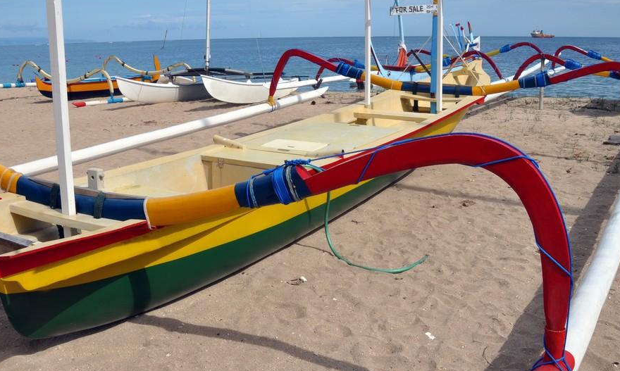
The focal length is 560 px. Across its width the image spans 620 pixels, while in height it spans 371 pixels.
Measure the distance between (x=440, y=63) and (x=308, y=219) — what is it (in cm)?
280

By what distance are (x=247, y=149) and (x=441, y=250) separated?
5.55 feet

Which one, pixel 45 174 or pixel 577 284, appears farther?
pixel 45 174

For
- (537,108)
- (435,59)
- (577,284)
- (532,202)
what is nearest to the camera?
(532,202)

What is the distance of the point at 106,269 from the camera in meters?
2.81

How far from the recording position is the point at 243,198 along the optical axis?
2.49 m

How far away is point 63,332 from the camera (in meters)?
2.87

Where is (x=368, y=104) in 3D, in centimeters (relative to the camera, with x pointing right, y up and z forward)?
(67, 94, 648)

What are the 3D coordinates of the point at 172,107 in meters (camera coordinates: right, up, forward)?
(-2.96, 1.69, 12.14)

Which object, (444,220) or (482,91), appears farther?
(482,91)

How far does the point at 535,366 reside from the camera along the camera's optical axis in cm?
215

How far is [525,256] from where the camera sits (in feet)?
13.1

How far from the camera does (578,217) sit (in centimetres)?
471

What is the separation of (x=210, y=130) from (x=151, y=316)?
5.89 m

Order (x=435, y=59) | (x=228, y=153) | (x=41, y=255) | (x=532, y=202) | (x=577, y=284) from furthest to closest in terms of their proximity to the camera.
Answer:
(x=435, y=59) > (x=228, y=153) > (x=577, y=284) > (x=41, y=255) > (x=532, y=202)

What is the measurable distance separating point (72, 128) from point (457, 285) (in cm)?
815

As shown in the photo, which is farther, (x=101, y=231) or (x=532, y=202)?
(x=101, y=231)

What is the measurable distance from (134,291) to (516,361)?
6.50 ft

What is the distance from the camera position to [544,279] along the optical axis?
2080 millimetres

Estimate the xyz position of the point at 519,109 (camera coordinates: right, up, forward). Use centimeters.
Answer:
(401, 145, 1062)

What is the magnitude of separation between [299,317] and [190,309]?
647 mm

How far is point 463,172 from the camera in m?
6.24

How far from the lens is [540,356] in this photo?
276 cm
